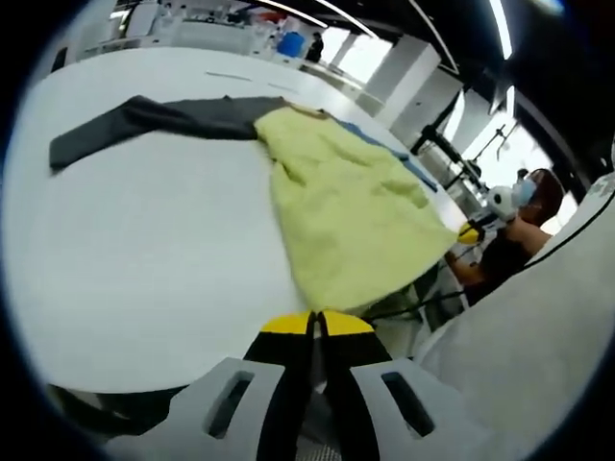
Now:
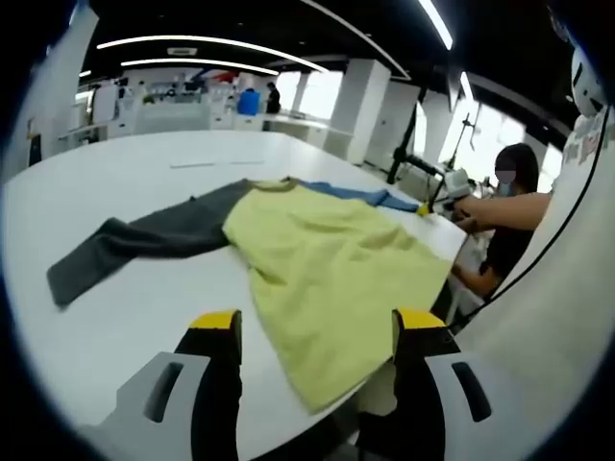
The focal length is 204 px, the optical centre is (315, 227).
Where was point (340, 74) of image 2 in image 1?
[389, 45]
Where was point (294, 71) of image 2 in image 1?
[344, 29]
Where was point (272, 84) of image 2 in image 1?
[318, 34]
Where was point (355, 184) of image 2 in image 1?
[381, 138]
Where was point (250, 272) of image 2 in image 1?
[274, 165]
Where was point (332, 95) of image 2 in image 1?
[374, 62]
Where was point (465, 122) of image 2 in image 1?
[499, 131]
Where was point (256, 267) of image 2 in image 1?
[282, 162]
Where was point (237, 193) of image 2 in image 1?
[272, 105]
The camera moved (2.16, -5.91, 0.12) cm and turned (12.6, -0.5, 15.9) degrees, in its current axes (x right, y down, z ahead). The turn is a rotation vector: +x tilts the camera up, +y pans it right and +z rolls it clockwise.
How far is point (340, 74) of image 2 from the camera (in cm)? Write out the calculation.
Same point in image 1: (389, 45)
Lens distortion: too large to triangulate
Depth by eye: about 425.2 cm
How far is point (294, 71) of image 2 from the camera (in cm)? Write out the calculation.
Same point in image 1: (344, 29)
Lens distortion: too large to triangulate
Depth by eye: about 509.3 cm
